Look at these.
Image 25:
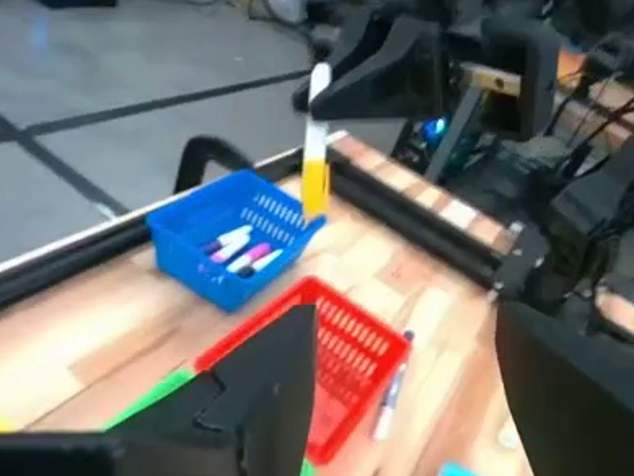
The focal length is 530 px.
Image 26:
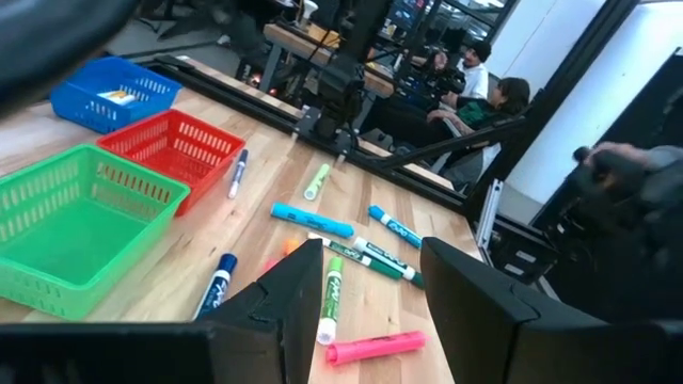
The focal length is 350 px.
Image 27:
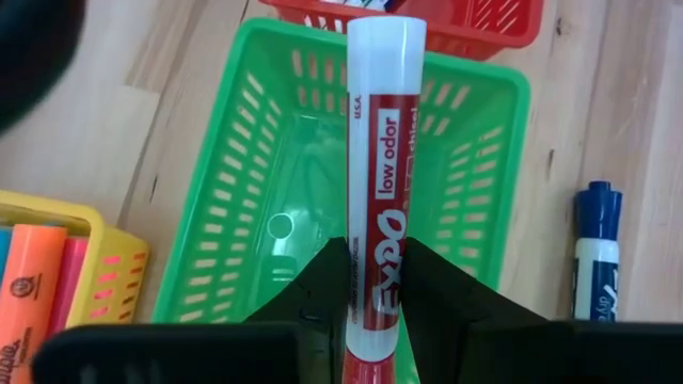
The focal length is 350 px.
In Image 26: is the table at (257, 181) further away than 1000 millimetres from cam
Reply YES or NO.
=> NO.
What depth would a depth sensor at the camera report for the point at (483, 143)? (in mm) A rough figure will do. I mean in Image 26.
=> 697 millimetres.
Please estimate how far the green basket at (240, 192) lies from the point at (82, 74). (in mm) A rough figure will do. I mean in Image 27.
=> 128 millimetres.
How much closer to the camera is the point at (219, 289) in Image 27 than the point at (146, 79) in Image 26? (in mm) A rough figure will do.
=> 398 millimetres.
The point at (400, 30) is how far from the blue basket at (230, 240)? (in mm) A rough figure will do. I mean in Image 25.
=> 328 millimetres.
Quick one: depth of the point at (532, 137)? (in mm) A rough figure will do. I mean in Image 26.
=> 667 millimetres.
